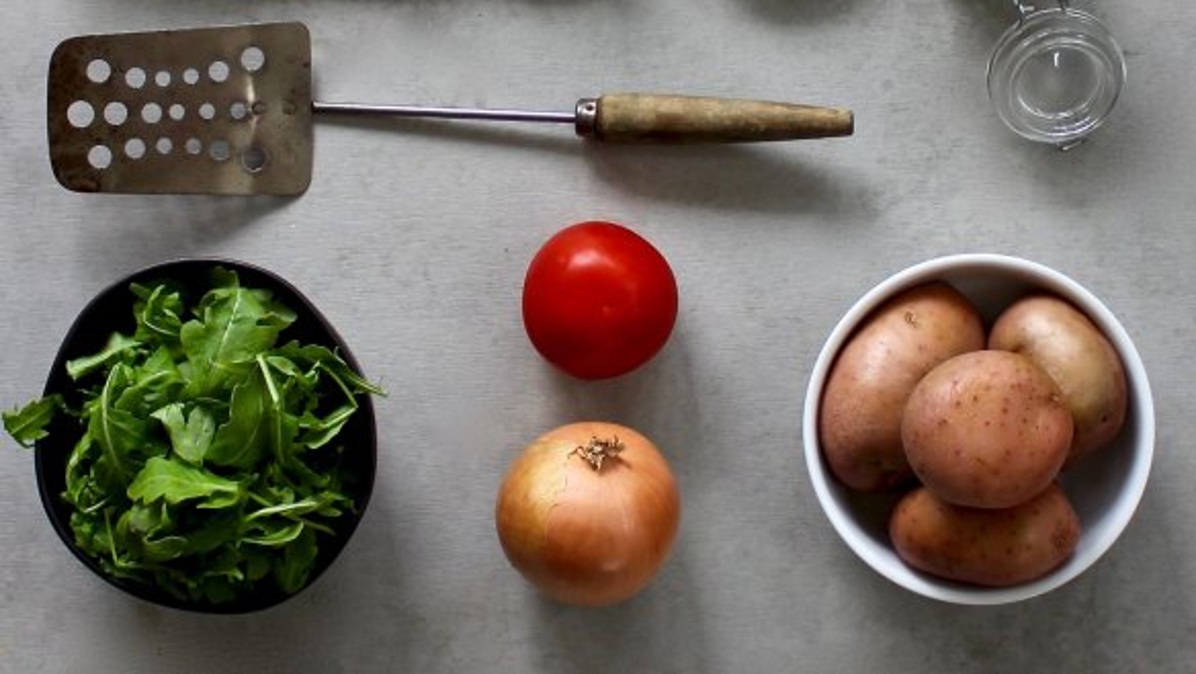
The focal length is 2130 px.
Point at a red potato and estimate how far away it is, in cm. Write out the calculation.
Position in the image: (889, 380)
Opposite edges: (836, 476), (945, 283)
Apparent span = √((945 - 836)² + (476 - 283)²) = 222 px
Physical span ≈ 9.4 cm
Depth = focal length × physical span / apparent span = 2130 × 9.4 / 222 = 90.2 cm
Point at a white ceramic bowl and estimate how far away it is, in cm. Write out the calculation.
Position in the image: (1082, 484)
Opposite edges: (828, 517), (1139, 361)
Apparent span = √((1139 - 828)² + (517 - 361)²) = 348 px
Physical span ≈ 14.9 cm
Depth = focal length × physical span / apparent span = 2130 × 14.9 / 348 = 91.2 cm
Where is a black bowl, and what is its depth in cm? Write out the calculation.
Position in the image: (121, 320)
Opposite edges: (68, 332), (359, 521)
Apparent span = √((359 - 68)² + (521 - 332)²) = 347 px
Physical span ≈ 14.9 cm
Depth = focal length × physical span / apparent span = 2130 × 14.9 / 347 = 91.5 cm
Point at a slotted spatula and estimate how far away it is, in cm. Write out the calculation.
Position in the image: (269, 115)
Opposite edges: (48, 109), (846, 121)
Apparent span = √((846 - 48)² + (121 - 109)²) = 798 px
Physical span ≈ 36.2 cm
Depth = focal length × physical span / apparent span = 2130 × 36.2 / 798 = 96.6 cm
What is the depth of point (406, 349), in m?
0.979
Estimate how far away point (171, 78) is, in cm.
96.6
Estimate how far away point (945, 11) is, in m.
0.971
